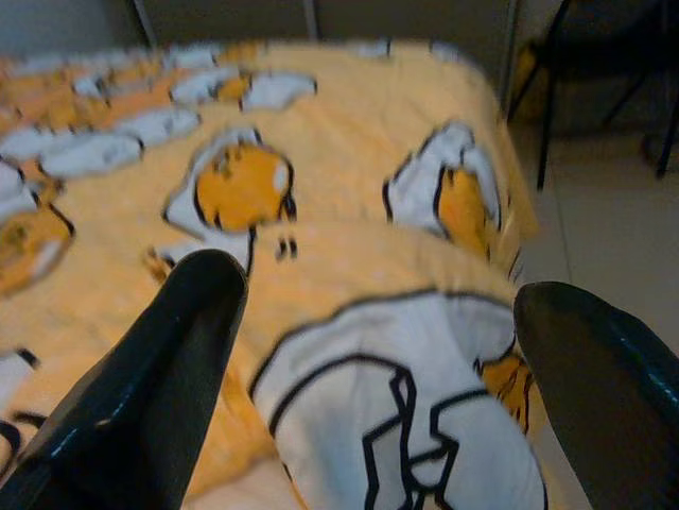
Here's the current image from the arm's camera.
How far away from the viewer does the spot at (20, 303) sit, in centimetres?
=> 37.5 centimetres
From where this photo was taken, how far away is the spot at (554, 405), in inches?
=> 3.5 inches
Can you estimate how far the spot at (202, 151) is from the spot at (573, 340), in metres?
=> 0.528 metres
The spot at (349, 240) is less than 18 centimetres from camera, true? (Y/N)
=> N
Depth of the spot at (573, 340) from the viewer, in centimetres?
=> 8.0 centimetres
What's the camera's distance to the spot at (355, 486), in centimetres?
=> 23.1 centimetres
